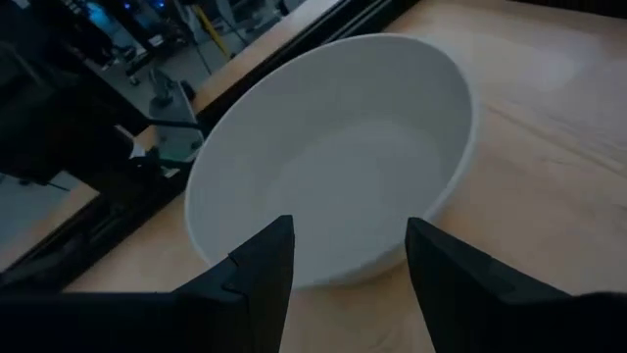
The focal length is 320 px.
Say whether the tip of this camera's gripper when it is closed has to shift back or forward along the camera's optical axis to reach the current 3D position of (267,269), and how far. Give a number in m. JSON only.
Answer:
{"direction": "back", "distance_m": 0.037}

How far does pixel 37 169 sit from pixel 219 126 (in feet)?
0.50

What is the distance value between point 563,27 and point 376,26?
0.536 feet

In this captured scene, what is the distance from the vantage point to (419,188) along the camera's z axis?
20.5 centimetres

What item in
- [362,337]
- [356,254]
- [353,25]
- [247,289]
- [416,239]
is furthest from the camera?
[353,25]

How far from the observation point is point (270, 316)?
7.6 cm

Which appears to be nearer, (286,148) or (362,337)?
(362,337)

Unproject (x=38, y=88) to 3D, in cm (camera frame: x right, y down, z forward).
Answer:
(-19.4, -6.3, 22.1)

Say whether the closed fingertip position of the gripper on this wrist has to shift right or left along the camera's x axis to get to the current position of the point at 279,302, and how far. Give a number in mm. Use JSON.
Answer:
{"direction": "left", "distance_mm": 20}

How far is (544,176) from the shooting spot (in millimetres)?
175

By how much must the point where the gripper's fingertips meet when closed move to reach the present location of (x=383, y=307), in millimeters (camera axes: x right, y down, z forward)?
(27, 52, 65)

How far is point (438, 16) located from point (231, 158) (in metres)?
0.24

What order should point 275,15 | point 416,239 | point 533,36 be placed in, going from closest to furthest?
point 416,239 → point 533,36 → point 275,15

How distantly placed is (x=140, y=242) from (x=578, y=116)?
0.36 meters

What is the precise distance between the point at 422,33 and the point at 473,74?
82 mm

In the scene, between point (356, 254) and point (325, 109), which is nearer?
point (356, 254)

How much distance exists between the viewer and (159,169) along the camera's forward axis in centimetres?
31.7

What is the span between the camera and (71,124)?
24.0cm

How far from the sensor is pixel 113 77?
10.362ft

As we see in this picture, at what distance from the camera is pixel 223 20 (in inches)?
62.79

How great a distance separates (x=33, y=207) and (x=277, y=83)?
2.81 metres

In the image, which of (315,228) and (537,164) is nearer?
(537,164)

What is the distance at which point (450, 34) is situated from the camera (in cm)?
27.8

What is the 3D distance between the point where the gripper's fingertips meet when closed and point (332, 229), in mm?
109

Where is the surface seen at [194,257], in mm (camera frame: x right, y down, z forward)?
(-100, 65, 262)

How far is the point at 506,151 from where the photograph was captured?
193 millimetres

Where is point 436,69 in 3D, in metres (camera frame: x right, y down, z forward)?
(0.070, -0.063, 0.183)
